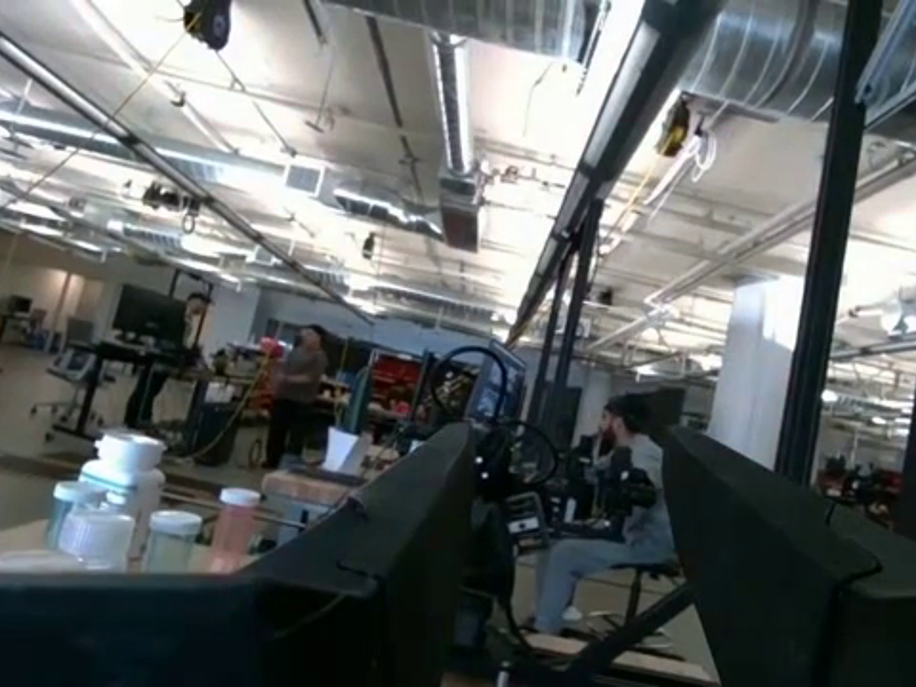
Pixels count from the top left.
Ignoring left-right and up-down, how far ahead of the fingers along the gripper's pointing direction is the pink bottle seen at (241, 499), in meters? Around 0.283 meters forward.
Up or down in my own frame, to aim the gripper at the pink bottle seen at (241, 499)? Shift down.
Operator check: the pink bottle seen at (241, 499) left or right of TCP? Should be left.
